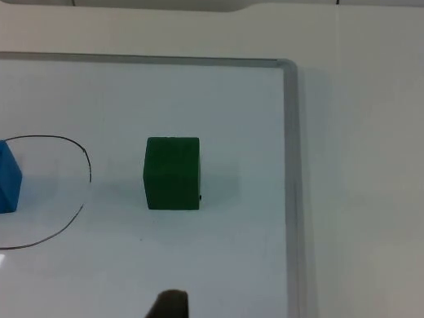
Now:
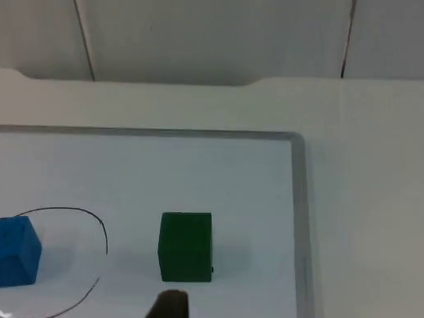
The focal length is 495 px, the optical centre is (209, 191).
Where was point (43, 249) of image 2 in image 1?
[23, 176]
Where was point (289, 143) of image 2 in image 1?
[281, 70]
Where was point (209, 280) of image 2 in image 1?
[197, 208]
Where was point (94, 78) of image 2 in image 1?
[74, 3]
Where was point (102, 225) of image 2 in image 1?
[85, 153]
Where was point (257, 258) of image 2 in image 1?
[246, 186]
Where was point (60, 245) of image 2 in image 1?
[41, 174]
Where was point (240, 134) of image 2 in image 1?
[230, 61]
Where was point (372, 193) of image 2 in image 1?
[365, 121]
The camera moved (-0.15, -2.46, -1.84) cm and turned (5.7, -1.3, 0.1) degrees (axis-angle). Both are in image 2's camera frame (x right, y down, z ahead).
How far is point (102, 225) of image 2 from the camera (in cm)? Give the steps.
Match in image 1: (85, 153)
Lens distortion: small
Corrected for the turn = (85, 153) rotated by (-5.7, 1.3, -0.1) degrees = (97, 203)
Parallax in y = 203 - 225 = -22 px
Pixels from centre = 203 - 191 = 12 px
Depth = (focal length × move down - pixels from centre × move ahead) / parallax = (495 × (-2.46) - 12 × (-1.84)) / (-22) = (-1217.7 - (-22.08)) / (-22) = -1195.62 / (-22) = 54.3 cm
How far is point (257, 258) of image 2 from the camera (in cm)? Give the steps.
Match in image 1: (246, 186)
Lens distortion: small
Corrected for the turn = (246, 186) rotated by (-5.7, 1.3, -0.1) degrees = (258, 235)
Parallax in y = 235 - 258 = -23 px
Pixels from centre = 235 - 191 = 44 px
Depth = (focal length × move down - pixels from centre × move ahead) / parallax = (495 × (-2.46) - 44 × (-1.84)) / (-23) = (-1217.7 - (-80.96)) / (-23) = -1136.74 / (-23) = 49.4 cm
